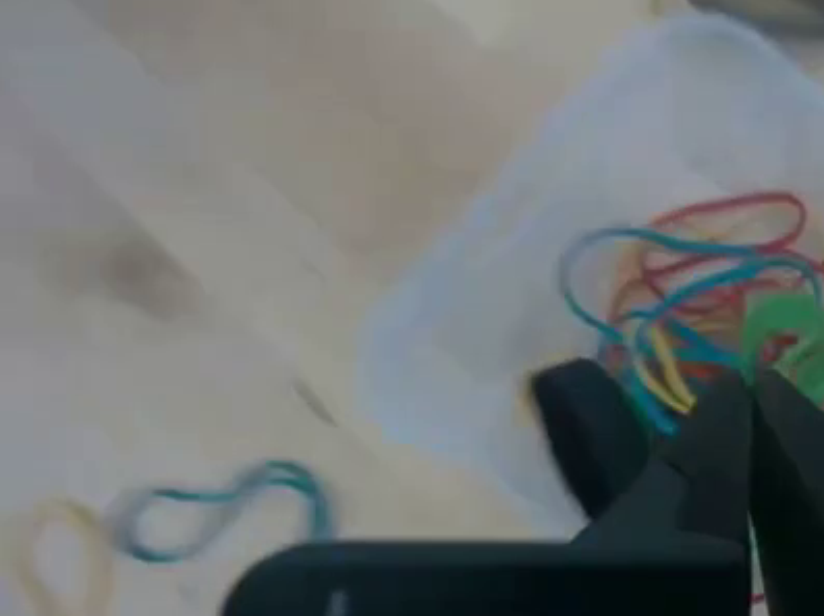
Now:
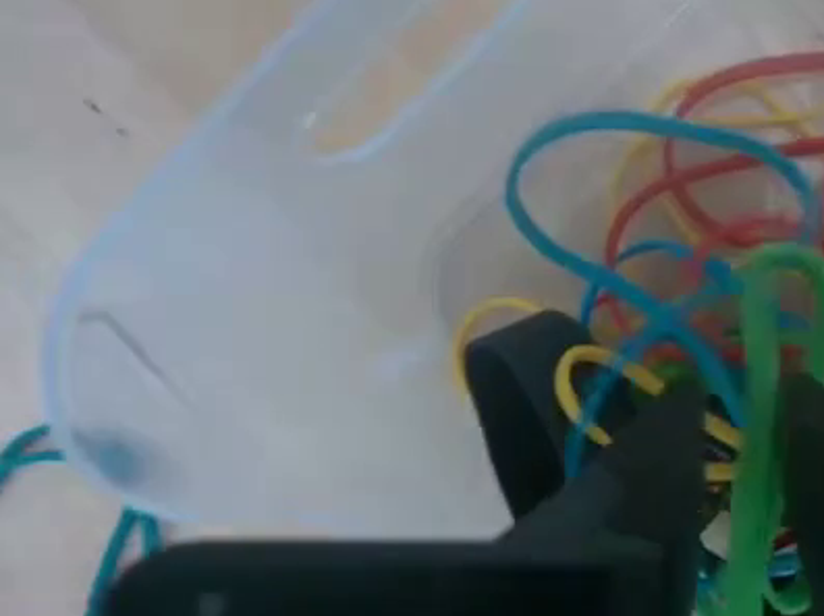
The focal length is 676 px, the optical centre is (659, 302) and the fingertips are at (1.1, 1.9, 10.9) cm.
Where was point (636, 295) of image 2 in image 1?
[629, 343]
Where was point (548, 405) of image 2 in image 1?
[593, 420]
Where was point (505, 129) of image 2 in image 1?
[557, 243]
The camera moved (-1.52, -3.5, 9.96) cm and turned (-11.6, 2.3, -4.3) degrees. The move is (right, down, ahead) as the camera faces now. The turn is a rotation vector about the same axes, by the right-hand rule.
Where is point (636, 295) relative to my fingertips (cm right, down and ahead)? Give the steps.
Same point in image 1: (629, 343)
Lens distortion: small
With the camera's turn undone = (629, 343) rotated by (11.6, -2.3, 4.3) degrees = (603, 202)
Disparity in y = 202 - 295 = -93 px
Pixels from centre = 202 - 302 = -100 px
Depth = (focal length * move down - pixels from centre * move ahead) / disparity = (676 * (-3.5) - (-100) * 9.96) / (-93) = (-2366 - (-996)) / (-93) = -1370 / (-93) = 14.7 cm
Right of the camera = (x - centre x) * depth / focal length = (636 - 659) * 14.7 / 676 = -0.5 cm
Down from the camera = (y - centre y) * depth / focal length = (295 - 302) * 14.7 / 676 = -0.2 cm
From the fingertips = (right, down, depth) - fingertips = (-0.5, -0.2, 14.7) - (1.1, 1.9, 10.9) = (-1.6, -2.1, 3.8) cm
Between the fingers? no
